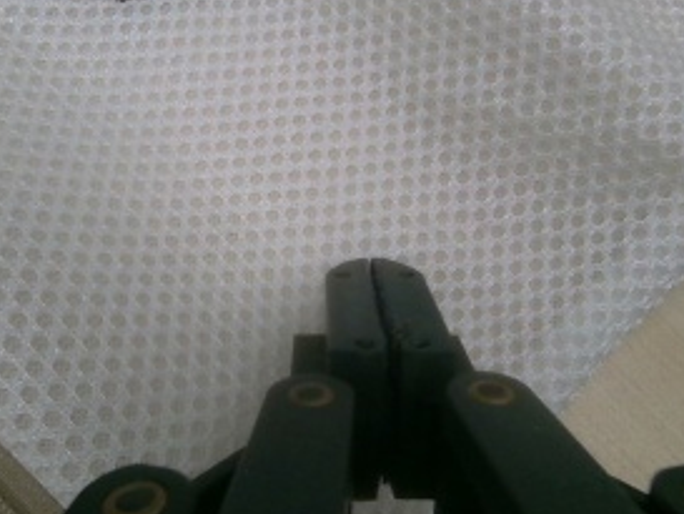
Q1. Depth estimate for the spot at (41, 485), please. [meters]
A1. 0.083 meters, roughly.

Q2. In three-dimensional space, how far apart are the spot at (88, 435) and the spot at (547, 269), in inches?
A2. The distance is about 3.6 inches.

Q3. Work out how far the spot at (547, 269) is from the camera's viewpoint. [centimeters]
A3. Estimated at 11.3 centimeters.

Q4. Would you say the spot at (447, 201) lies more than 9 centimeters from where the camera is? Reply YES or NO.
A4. YES.

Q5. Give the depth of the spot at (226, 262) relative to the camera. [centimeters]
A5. The camera is 9.6 centimeters from the spot at (226, 262).

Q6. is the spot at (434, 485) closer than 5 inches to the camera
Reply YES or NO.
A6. YES.

